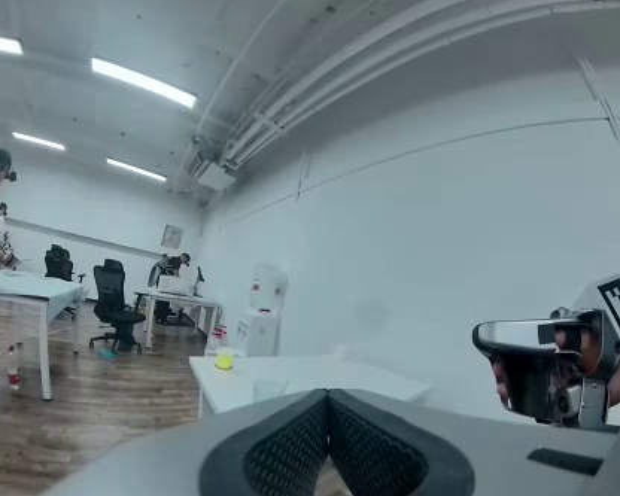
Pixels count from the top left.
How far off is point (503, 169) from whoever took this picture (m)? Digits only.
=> 0.96
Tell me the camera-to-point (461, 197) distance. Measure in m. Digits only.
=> 1.11
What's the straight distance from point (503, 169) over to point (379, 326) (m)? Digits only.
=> 1.14
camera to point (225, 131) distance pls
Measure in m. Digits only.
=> 3.46
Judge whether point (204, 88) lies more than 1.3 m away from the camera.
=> Yes.
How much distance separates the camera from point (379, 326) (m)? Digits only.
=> 1.25
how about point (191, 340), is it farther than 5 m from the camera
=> No.
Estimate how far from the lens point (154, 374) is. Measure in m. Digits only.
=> 1.84
